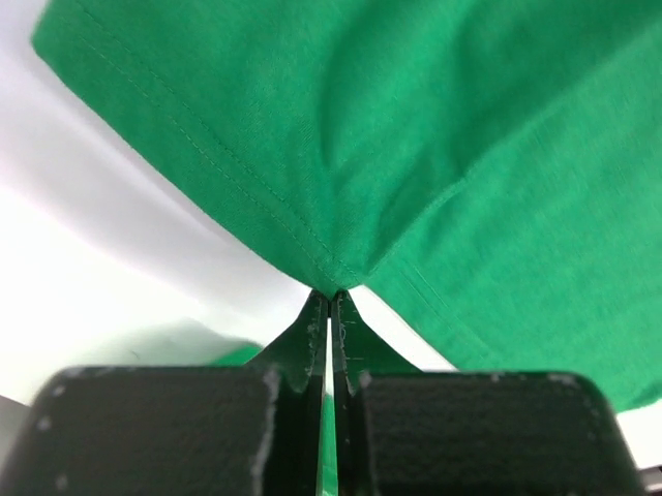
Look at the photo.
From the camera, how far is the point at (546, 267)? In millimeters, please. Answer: 169mm
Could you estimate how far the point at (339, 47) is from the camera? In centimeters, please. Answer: 11.9cm
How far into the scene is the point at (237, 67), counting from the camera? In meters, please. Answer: 0.123m
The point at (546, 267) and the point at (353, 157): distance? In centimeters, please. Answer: 9.7cm
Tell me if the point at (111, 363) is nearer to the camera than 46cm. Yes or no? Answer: yes
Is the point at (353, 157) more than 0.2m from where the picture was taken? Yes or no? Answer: no
